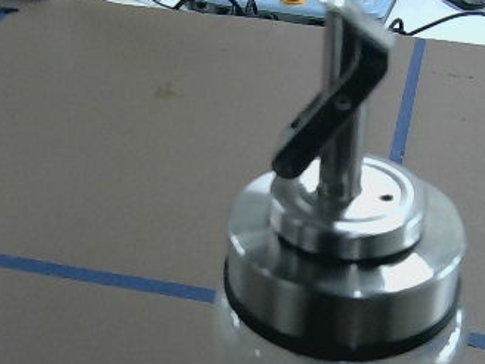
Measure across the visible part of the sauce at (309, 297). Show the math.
Actual size ≈ 5.3 cm
Edge pixels: (218, 296), (460, 300)
Size in the image = √((460 − 218)² + (300 − 296)²) = 242 px
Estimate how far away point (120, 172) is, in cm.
46.0
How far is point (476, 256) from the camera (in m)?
0.405
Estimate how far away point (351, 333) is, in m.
0.133
